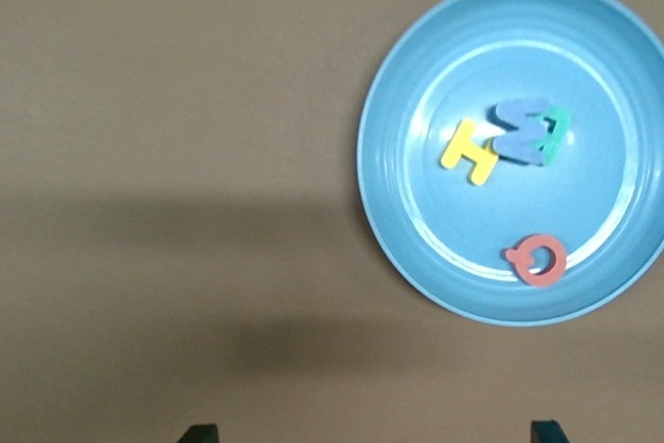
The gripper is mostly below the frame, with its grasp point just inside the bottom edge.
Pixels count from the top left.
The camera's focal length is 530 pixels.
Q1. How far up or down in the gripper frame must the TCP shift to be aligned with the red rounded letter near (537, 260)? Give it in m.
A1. Up 0.027 m.

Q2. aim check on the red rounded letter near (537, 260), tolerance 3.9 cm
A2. No.

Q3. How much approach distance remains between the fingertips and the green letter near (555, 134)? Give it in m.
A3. 0.163 m.

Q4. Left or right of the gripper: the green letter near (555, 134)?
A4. Right.

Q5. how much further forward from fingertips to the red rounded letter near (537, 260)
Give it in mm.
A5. 165 mm.

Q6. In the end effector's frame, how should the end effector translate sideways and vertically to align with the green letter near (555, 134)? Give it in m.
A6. Right 0.098 m, up 0.103 m.

